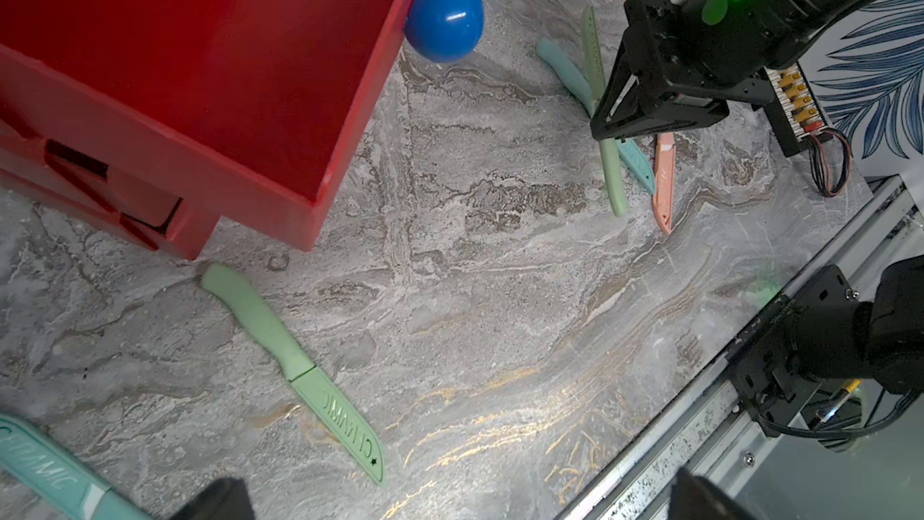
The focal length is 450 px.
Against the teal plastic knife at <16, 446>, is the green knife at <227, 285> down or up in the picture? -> Up
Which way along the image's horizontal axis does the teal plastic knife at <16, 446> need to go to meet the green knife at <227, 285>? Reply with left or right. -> Right
